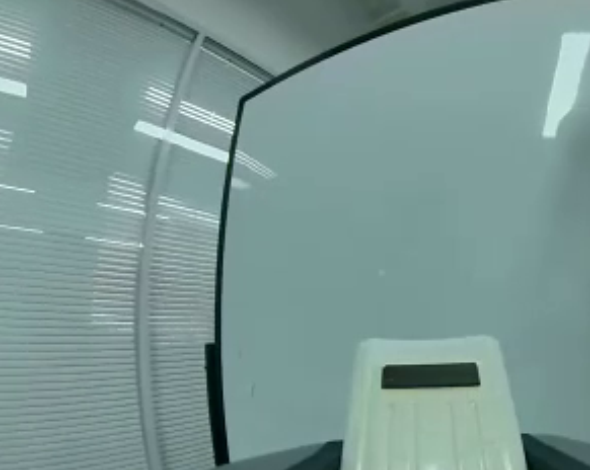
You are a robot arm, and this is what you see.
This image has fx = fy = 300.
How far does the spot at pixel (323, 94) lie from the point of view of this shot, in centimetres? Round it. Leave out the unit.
58
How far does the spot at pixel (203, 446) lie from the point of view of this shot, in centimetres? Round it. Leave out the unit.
98
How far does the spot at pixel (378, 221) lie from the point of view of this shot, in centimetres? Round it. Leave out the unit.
42
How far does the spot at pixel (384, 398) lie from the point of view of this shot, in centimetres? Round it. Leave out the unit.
8
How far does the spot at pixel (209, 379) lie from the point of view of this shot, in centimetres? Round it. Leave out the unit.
64
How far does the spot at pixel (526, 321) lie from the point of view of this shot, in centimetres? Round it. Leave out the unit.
25
